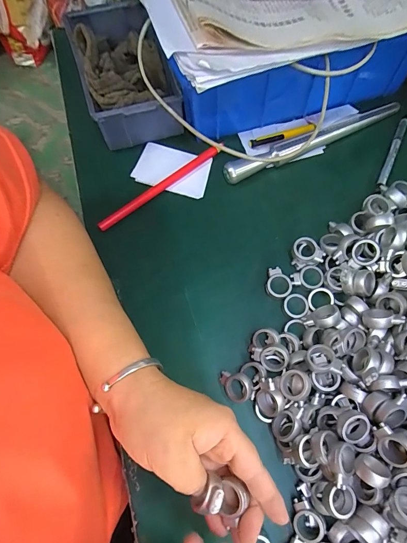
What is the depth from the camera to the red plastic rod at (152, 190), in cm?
35.9
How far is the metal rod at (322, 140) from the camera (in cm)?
37.5
